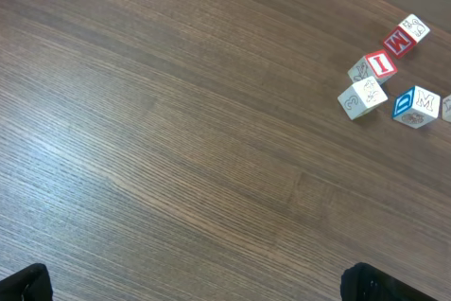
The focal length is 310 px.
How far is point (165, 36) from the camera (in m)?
0.336
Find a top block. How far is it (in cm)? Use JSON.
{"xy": [412, 29], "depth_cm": 35.4}
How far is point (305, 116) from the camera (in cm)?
33.2
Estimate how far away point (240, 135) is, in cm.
31.4
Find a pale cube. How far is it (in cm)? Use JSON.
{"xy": [364, 96], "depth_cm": 31.6}
